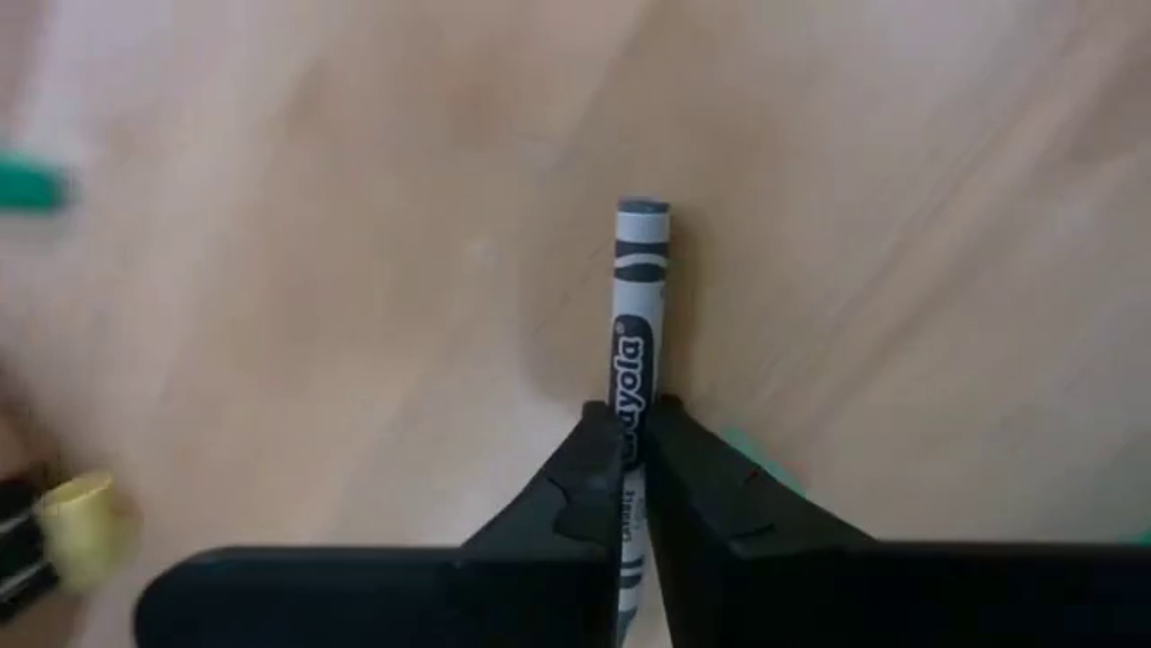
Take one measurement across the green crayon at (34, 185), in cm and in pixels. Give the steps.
Physical size ≈ 1.0 cm
Endpoints: (34, 159), (34, 215)
Size in pixels = 215 - 159 = 56 px
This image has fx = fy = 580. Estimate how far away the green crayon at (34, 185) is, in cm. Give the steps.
Distance = focal length · physical size / size in pixels = 580 · 1.0 / 56 = 10.4 cm
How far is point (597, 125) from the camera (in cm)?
9.2
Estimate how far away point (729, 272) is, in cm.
9.6
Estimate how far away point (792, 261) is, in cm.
9.4
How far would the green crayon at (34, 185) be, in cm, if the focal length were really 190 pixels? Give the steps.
Distance = focal length · physical size / size in pixels = 190 · 1.0 / 56 = 3.4 cm
